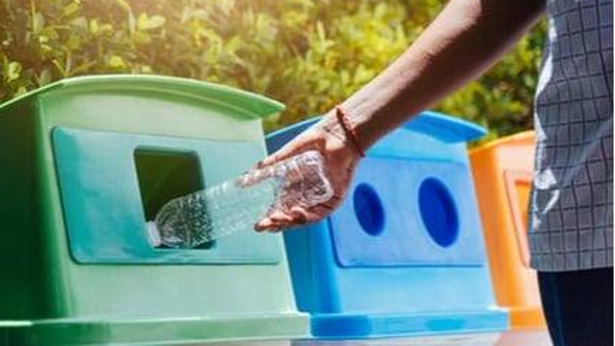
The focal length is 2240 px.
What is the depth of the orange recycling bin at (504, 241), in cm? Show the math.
Opposite edges: (502, 137), (512, 328)
Real size ≈ 31.0 cm
Size in the image = √((512 - 502)² + (328 - 137)²) = 191 px
Distance = focal length × real size / size in the image = 2240 × 31.0 / 191 = 363.6 cm
